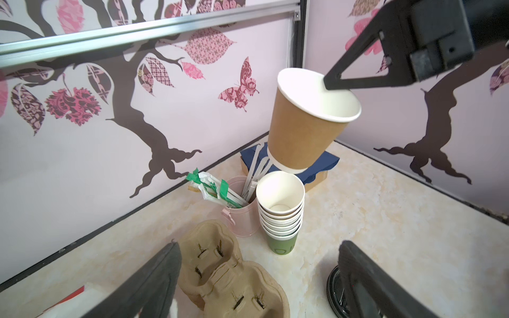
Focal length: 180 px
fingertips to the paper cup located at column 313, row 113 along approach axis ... 8.8cm
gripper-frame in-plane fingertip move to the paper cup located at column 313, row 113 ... right: 4.9cm, then up: 4.7cm
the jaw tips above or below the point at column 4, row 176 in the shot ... below
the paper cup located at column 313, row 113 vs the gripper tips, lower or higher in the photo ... higher
